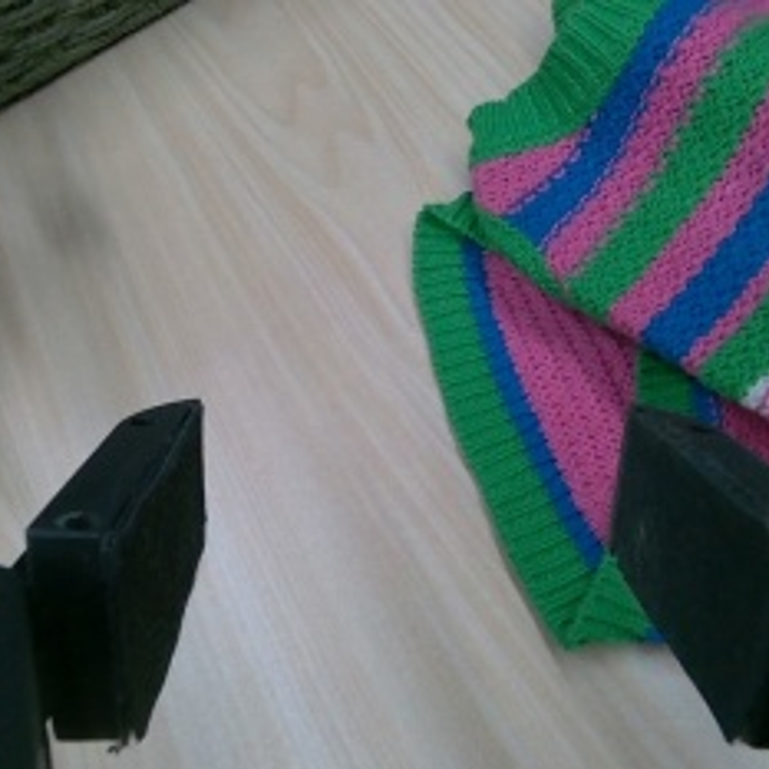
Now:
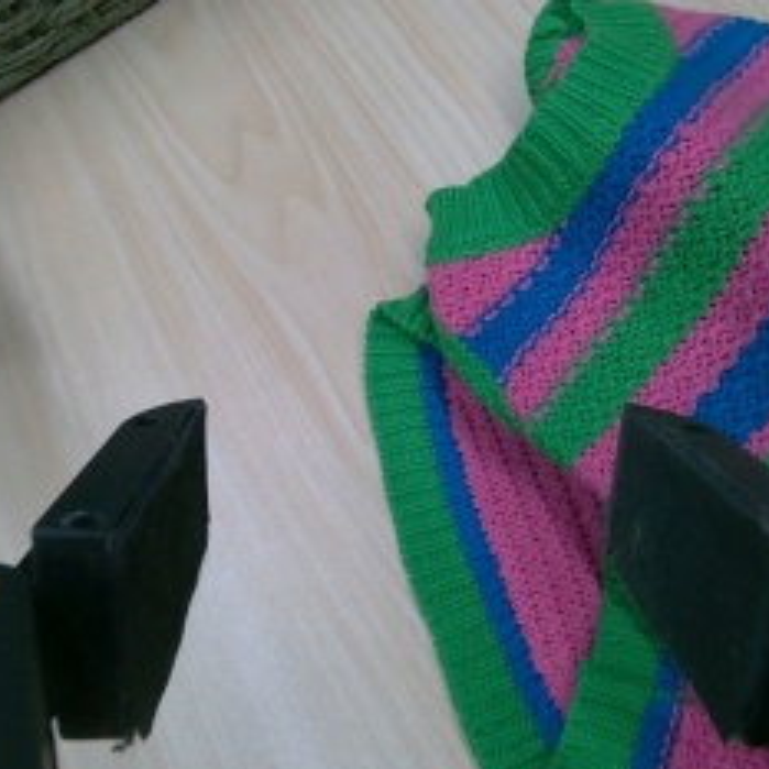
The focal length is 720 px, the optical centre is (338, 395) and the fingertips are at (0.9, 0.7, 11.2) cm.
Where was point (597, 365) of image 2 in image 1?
[626, 231]
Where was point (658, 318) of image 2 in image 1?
[680, 185]
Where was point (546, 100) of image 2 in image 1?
[577, 7]
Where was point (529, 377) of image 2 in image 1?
[566, 245]
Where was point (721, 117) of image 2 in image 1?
[730, 8]
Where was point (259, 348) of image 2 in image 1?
[313, 256]
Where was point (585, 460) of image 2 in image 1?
[619, 305]
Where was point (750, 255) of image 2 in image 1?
[760, 116]
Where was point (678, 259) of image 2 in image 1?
[696, 131]
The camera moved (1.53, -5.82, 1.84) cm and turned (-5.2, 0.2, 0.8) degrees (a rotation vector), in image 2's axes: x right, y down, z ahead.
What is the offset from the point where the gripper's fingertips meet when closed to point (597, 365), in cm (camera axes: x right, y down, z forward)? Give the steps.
In image 1: (626, 231)
Lens distortion: small
Corrected for the turn = (626, 231) rotated by (5.2, -0.2, -0.8) degrees = (628, 157)
Disparity in y = 157 - 365 = -208 px
Pixels from centre = 157 - 395 = -238 px
Depth = (focal length · move down - pixels from centre · move ahead) / disparity = (720 · (-5.82) - (-238) · 1.84) / (-208) = (-4190.4 - (-437.92)) / (-208) = -3752.48 / (-208) = 18.0 cm
Right of the camera = (x - centre x) · depth / focal length = (597 - 338) · 18.0 / 720 = 6.5 cm
Down from the camera = (y - centre y) · depth / focal length = (365 - 395) · 18.0 / 720 = -0.8 cm
From the fingertips = (right, down, depth) - fingertips = (6.5, -0.8, 18.0) - (0.9, 0.7, 11.2) = (5.6, -1.5, 6.8) cm
Is that point where the fingertips would close? no
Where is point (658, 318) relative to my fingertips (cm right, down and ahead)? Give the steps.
In image 1: (680, 185)
Lens distortion: small
Corrected for the turn = (680, 185) rotated by (5.2, -0.2, -0.8) degrees = (684, 107)
Disparity in y = 107 - 318 = -211 px
Pixels from centre = 107 - 395 = -288 px
Depth = (focal length · move down - pixels from centre · move ahead) / disparity = (720 · (-5.82) - (-288) · 1.84) / (-211) = (-4190.4 - (-529.92)) / (-211) = -3660.48 / (-211) = 17.3 cm
Right of the camera = (x - centre x) · depth / focal length = (658 - 338) · 17.3 / 720 = 7.7 cm
Down from the camera = (y - centre y) · depth / focal length = (318 - 395) · 17.3 / 720 = -1.9 cm
From the fingertips = (right, down, depth) - fingertips = (7.7, -1.9, 17.3) - (0.9, 0.7, 11.2) = (6.8, -2.6, 6.1) cm
Is that point where the fingertips would close? no
